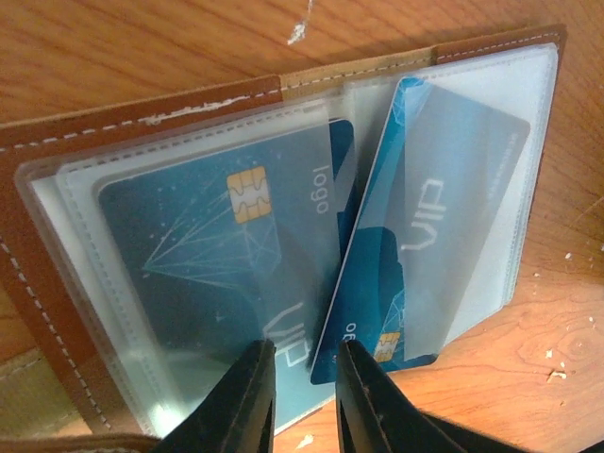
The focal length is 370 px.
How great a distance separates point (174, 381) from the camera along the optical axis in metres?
0.09

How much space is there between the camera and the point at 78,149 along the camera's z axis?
0.204 ft

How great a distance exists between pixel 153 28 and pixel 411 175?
66 millimetres

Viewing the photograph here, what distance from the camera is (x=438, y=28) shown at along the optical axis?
0.10 metres

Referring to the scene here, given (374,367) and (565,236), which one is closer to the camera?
(374,367)

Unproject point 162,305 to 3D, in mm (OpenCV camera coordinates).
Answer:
(-28, 16, 76)

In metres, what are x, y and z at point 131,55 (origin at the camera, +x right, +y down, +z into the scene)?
(-0.029, -0.030, 0.064)

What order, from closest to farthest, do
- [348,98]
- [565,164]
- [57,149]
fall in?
[57,149] → [348,98] → [565,164]

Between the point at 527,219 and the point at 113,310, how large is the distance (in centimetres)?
15.3

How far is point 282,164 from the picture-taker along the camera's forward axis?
7.8 cm

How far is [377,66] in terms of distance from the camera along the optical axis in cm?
8.8

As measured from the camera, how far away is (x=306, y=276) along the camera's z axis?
0.303ft

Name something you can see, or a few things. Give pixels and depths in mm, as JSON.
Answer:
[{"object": "brown card holder", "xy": [142, 118], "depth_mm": 66}]

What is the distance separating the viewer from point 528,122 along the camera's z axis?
0.385ft

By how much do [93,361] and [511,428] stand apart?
265 mm

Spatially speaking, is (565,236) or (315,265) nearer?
(315,265)

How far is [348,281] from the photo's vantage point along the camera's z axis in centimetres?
9.7
